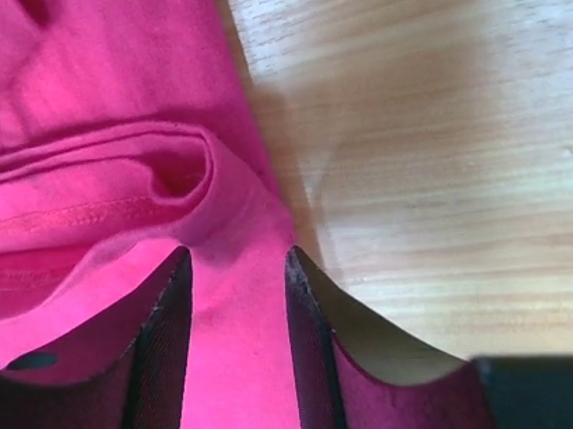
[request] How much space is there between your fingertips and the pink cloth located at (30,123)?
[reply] 74mm.
